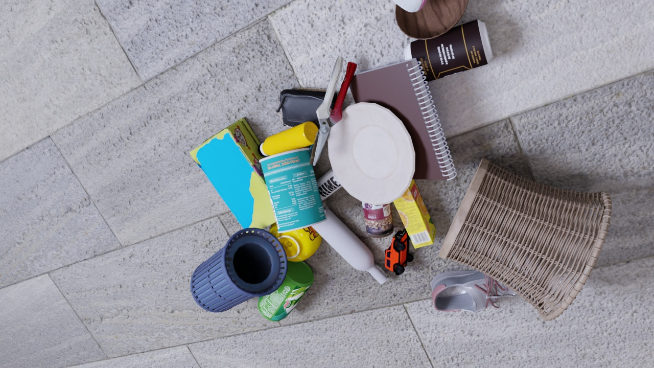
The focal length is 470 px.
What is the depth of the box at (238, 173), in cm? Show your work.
Endpoints: (216, 133), (273, 223)
Real size ≈ 22.4 cm
Apparent size = √((273 - 216)² + (223 - 133)²) = 107 px
Distance = focal length × real size / apparent size = 470 × 22.4 / 107 = 98.4 cm
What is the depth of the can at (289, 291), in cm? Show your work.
Endpoints: (307, 264), (264, 317)
Real size ≈ 15.7 cm
Apparent size = √((307 - 264)² + (317 - 264)²) = 68 px
Distance = focal length × real size / apparent size = 470 × 15.7 / 68 = 108.5 cm
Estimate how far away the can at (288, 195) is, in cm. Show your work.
Endpoints: (283, 152), (302, 228)
Real size ≈ 15.2 cm
Apparent size = √((302 - 283)² + (228 - 152)²) = 78 px
Distance = focal length × real size / apparent size = 470 × 15.2 / 78 = 91.6 cm
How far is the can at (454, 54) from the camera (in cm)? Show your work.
Endpoints: (405, 58), (487, 34)
Real size ≈ 14.1 cm
Apparent size = √((487 - 405)² + (58 - 34)²) = 85 px
Distance = focal length × real size / apparent size = 470 × 14.1 / 85 = 78.0 cm
